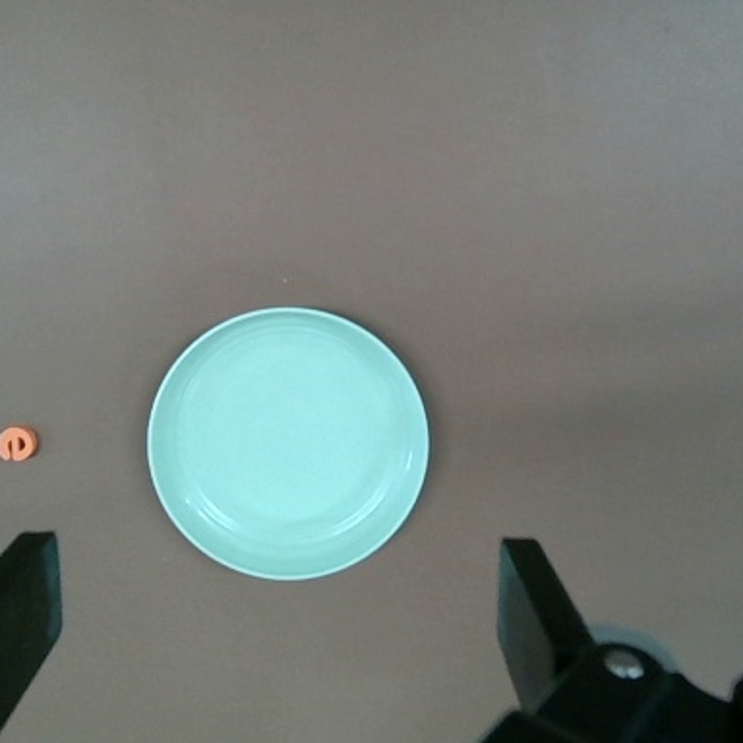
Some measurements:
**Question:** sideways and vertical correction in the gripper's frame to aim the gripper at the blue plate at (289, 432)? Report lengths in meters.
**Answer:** You'd move 0.020 m left and 0.095 m down.

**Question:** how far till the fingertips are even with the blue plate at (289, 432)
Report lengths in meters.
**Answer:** Close to 0.378 m.

